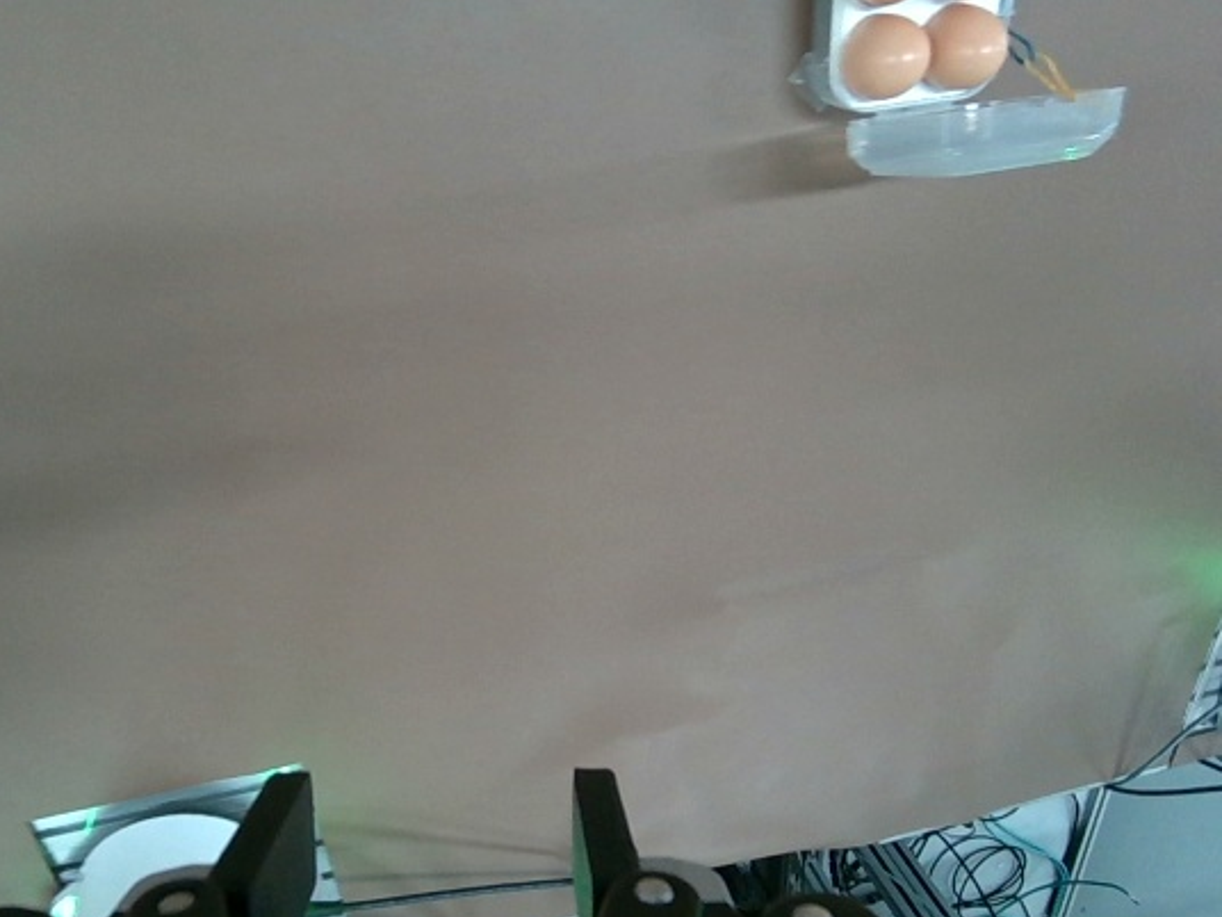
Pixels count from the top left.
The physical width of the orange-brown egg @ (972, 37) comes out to 3.7 cm.
